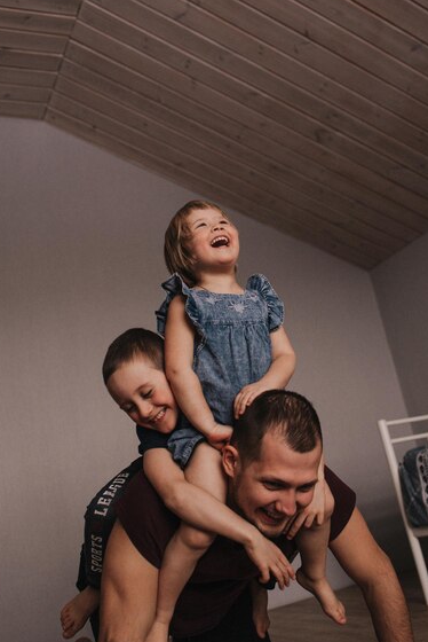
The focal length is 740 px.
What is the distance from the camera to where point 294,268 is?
14.9 ft

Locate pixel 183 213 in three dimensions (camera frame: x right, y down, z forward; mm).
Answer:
(-68, -241, 1660)

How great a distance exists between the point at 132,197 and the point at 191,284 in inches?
105

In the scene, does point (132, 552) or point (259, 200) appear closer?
point (132, 552)

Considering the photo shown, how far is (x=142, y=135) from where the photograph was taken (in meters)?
4.00

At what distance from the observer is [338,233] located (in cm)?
438

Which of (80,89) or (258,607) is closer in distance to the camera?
(258,607)

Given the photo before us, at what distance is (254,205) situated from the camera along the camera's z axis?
4329 mm

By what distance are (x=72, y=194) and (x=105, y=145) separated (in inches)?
14.1

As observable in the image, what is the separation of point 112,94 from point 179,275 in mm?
2353

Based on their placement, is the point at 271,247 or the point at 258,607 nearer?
the point at 258,607

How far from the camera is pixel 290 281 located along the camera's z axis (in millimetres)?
4516

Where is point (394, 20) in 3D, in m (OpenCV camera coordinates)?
(0.69, -1.16, 2.82)

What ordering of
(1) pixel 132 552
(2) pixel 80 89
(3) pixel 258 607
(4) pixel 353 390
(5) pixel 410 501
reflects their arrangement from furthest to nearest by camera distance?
(4) pixel 353 390
(2) pixel 80 89
(5) pixel 410 501
(3) pixel 258 607
(1) pixel 132 552

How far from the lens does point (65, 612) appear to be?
1.87 meters

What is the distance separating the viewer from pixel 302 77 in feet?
10.5

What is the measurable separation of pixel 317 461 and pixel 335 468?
2.99 meters

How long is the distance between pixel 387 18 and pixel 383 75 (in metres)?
0.31

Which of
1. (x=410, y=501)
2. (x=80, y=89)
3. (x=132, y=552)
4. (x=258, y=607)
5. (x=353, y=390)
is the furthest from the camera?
(x=353, y=390)

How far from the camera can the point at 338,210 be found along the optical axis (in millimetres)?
4126

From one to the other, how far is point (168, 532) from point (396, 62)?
7.53 feet

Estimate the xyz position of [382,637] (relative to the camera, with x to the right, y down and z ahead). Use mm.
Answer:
(357, 670, 1567)

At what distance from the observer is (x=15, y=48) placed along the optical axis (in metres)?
3.47
